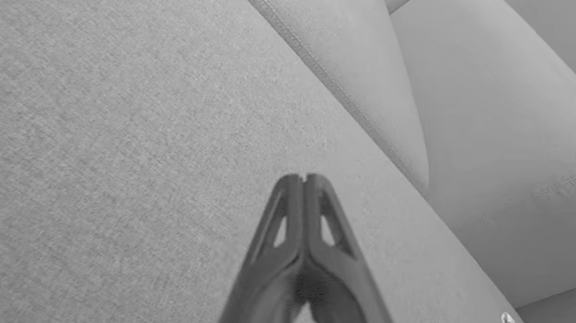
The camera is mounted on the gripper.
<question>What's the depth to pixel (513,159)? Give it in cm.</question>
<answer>82.2 cm</answer>
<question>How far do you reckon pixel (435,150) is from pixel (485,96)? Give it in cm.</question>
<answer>16.8 cm</answer>
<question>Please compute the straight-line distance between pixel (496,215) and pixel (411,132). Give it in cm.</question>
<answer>21.4 cm</answer>
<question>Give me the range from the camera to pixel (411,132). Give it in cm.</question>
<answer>84.9 cm</answer>
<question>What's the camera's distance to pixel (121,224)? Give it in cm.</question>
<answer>20.4 cm</answer>
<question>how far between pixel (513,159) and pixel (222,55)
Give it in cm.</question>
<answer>67.6 cm</answer>
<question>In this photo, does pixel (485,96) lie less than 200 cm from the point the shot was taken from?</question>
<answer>Yes</answer>
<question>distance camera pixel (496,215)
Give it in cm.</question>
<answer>80.2 cm</answer>
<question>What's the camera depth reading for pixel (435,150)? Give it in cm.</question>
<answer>98.0 cm</answer>
